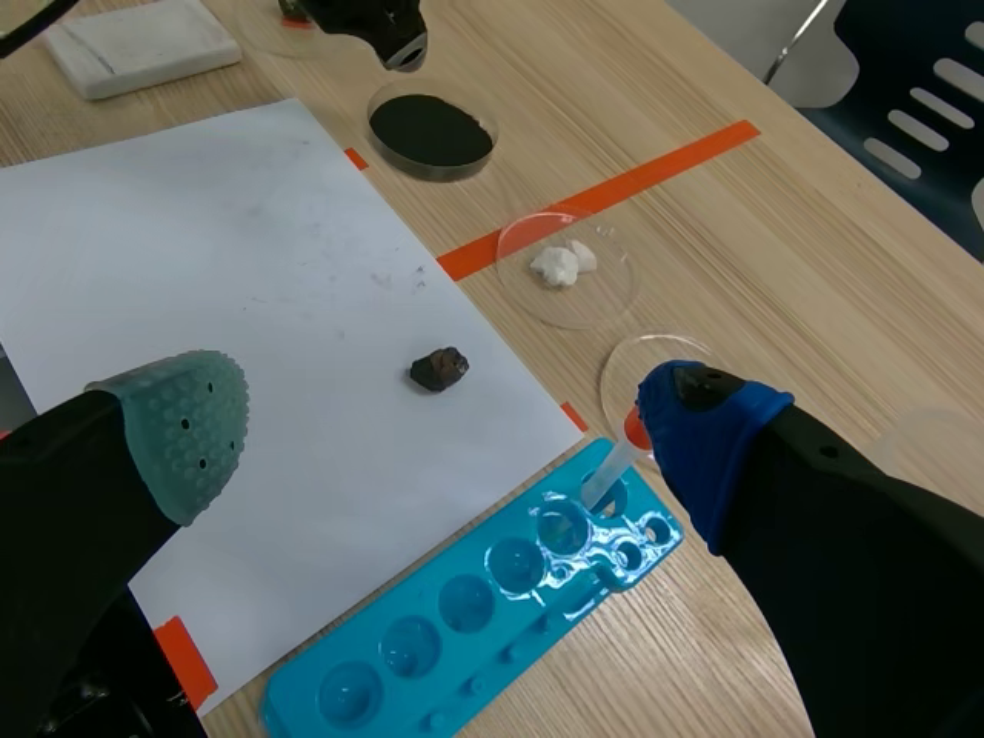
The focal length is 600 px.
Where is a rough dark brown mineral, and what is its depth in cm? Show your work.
Location: (442, 368)
Opposite edges: (417, 382), (464, 356)
Span in the image = sqrt((464 - 417)^2 + (382 - 356)^2) = 54 px
True span ≈ 2.8 cm
Distance from the camera = focal length * true span / span in the image = 600 * 2.8 / 54 = 31.1 cm
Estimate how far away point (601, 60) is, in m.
0.509
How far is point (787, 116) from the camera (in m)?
0.531
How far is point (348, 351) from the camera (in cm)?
31.9
